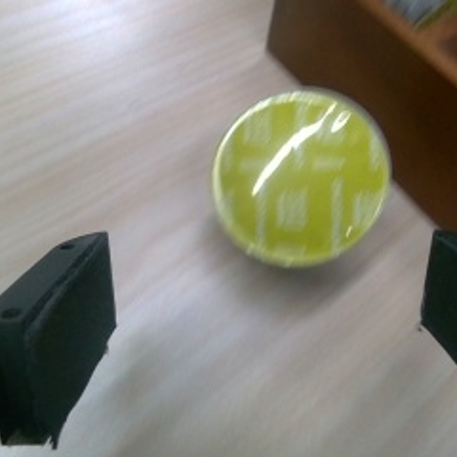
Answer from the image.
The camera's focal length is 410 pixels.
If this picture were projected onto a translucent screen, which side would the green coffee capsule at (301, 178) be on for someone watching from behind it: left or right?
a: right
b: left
b
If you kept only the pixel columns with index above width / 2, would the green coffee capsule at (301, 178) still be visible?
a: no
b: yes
b
